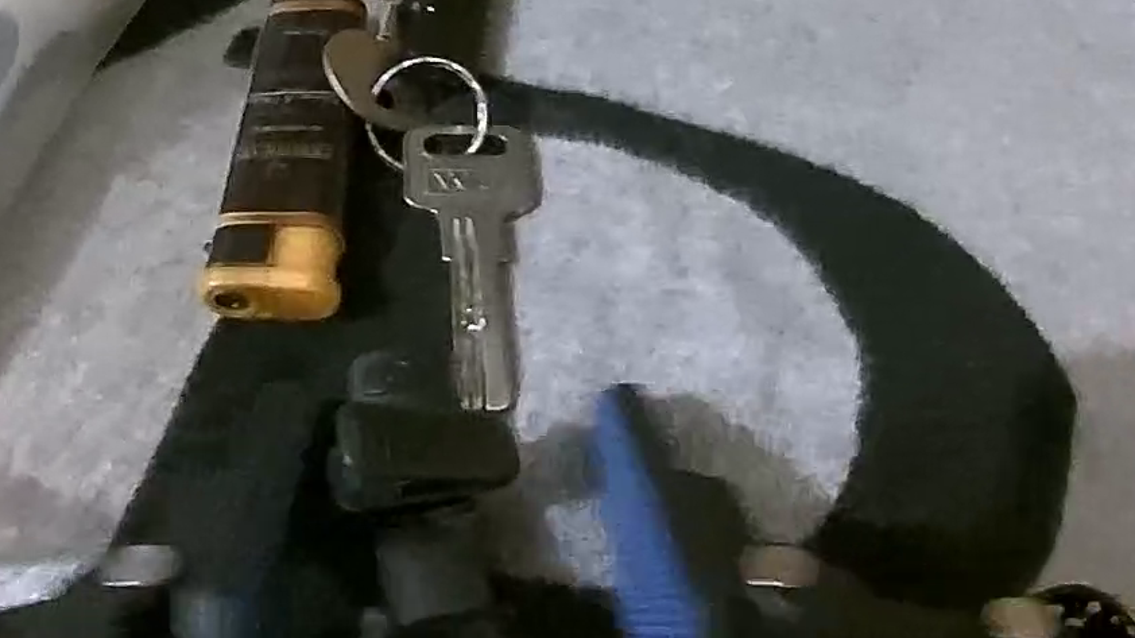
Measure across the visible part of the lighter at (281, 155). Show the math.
Real span ≈ 2.2 cm
Edge pixels: (234, 150), (352, 164)
Span in the image = sqrt((352 - 234)^2 + (164 - 150)^2) = 119 px
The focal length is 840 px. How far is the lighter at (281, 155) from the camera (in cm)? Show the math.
Distance = focal length * real span / span in the image = 840 * 2.2 / 119 = 15.5 cm
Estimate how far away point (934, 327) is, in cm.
13.2
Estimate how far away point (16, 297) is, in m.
0.141
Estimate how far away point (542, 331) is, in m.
0.136
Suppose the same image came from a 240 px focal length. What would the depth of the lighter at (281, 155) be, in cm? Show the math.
Distance = focal length * real span / span in the image = 240 * 2.2 / 119 = 4.4 cm
